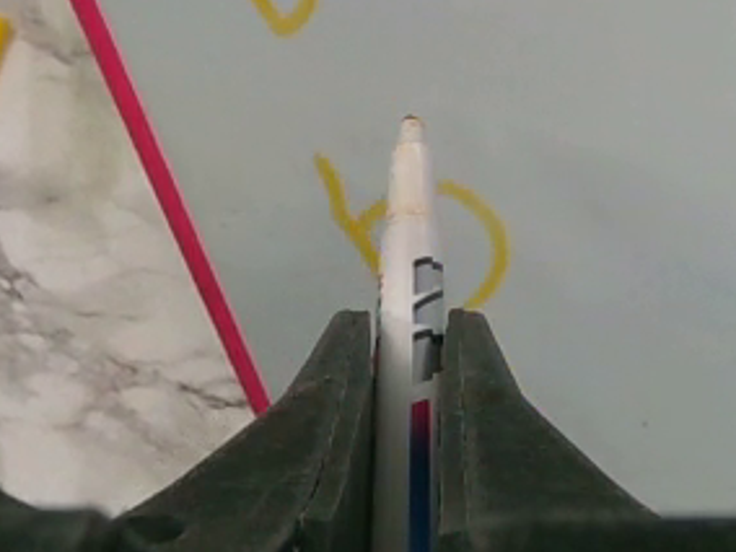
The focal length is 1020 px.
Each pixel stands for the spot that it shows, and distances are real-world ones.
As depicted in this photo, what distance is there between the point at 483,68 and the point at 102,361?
0.814ft

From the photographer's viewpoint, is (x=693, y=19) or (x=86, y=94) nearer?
(x=693, y=19)

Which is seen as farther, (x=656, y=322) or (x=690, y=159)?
(x=656, y=322)

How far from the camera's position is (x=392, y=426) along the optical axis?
125 mm

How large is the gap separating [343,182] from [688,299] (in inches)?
3.46

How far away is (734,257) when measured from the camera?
234 mm

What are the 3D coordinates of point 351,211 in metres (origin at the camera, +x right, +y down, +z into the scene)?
(-0.004, -0.016, 0.245)

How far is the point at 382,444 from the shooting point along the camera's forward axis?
123 millimetres

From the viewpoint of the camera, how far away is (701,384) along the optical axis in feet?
0.836

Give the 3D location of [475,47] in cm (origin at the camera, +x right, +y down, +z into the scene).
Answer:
(2.3, -5.0, 21.7)

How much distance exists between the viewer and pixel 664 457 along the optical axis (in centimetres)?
26.9

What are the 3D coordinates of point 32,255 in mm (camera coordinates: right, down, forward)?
(-139, -9, 437)

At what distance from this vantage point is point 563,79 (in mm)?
218

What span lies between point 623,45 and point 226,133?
0.306 feet

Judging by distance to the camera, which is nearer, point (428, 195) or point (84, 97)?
point (428, 195)

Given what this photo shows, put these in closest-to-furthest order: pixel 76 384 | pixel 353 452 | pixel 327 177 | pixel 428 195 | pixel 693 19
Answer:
pixel 353 452 → pixel 428 195 → pixel 693 19 → pixel 327 177 → pixel 76 384

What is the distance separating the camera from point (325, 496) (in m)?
0.088

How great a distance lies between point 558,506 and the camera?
0.265ft

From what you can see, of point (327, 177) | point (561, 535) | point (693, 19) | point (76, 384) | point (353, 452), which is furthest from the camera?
point (76, 384)

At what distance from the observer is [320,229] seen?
249 mm

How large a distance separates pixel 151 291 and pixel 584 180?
0.756ft

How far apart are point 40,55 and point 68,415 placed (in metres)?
0.159

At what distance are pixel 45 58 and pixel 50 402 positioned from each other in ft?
0.493
